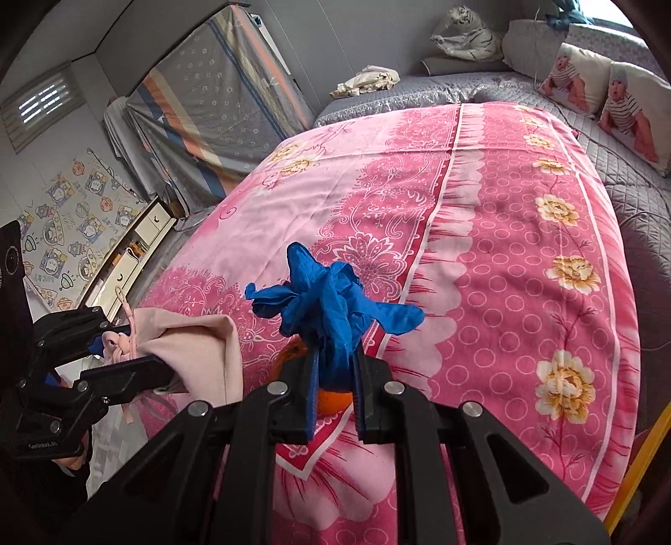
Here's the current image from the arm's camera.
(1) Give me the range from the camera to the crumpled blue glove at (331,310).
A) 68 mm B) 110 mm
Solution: B
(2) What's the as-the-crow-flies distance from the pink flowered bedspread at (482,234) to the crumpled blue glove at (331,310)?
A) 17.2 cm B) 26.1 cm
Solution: A
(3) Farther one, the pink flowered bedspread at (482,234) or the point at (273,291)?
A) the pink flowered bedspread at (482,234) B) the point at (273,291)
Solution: A
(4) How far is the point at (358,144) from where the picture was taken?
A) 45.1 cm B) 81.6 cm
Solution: A
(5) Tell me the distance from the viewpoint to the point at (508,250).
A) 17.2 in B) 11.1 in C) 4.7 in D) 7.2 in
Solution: D
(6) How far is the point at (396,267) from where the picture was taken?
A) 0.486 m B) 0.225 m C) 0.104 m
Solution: B
